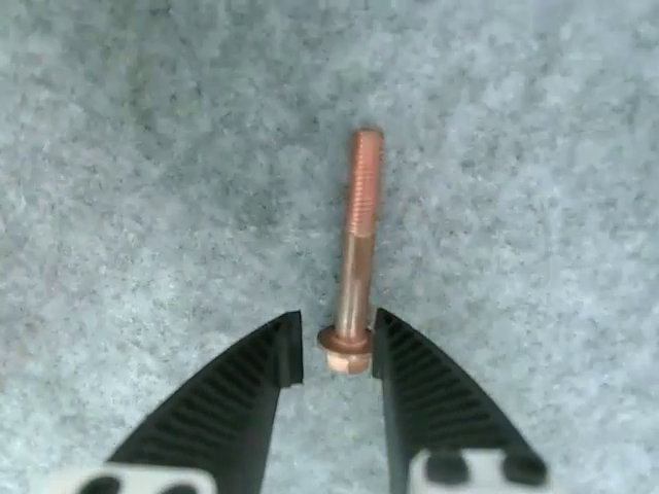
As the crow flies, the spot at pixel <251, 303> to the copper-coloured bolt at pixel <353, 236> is 44 mm.
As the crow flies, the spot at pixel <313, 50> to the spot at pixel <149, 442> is 103 mm.
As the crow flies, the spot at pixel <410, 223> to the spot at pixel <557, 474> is 124 mm.
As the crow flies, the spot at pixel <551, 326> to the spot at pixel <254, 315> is 102 mm.
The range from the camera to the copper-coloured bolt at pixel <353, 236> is 141 mm.
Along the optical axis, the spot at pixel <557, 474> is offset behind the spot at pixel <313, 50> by 57 mm.
